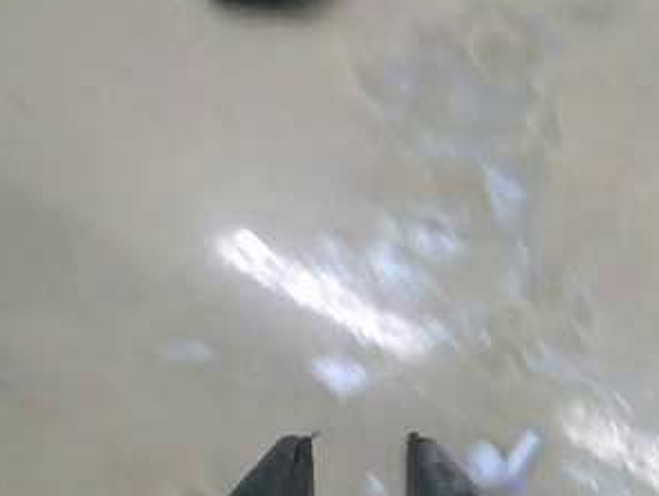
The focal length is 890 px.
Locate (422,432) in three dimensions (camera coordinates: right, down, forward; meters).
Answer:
(0.037, 0.072, 0.342)

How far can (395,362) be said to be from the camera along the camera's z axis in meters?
0.355

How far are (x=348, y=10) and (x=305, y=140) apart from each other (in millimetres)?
67

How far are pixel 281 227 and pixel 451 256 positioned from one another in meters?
0.077

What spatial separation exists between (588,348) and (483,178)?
85 mm

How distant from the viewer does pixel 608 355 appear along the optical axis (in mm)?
334

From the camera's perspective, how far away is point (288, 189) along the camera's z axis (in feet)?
1.301

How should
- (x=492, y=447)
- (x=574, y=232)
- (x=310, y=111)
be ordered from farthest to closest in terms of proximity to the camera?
1. (x=310, y=111)
2. (x=574, y=232)
3. (x=492, y=447)

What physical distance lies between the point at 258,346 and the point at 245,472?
0.053 metres

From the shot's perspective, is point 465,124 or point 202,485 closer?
point 202,485

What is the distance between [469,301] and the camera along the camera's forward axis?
1.169 feet

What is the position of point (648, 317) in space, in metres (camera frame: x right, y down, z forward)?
(0.124, 0.027, 0.336)

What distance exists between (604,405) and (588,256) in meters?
0.060

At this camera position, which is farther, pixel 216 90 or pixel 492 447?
pixel 216 90

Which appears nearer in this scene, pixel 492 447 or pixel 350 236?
pixel 492 447

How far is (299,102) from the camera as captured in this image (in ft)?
1.348

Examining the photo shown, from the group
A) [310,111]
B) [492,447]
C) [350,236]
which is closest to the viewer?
[492,447]

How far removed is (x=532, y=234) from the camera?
360mm

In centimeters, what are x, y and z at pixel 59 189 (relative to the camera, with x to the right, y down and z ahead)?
(-12.7, -2.7, 42.8)

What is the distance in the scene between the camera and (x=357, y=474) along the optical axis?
34.2 cm

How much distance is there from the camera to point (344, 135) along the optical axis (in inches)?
15.69

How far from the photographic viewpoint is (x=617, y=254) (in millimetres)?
348

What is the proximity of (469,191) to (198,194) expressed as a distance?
0.402 ft
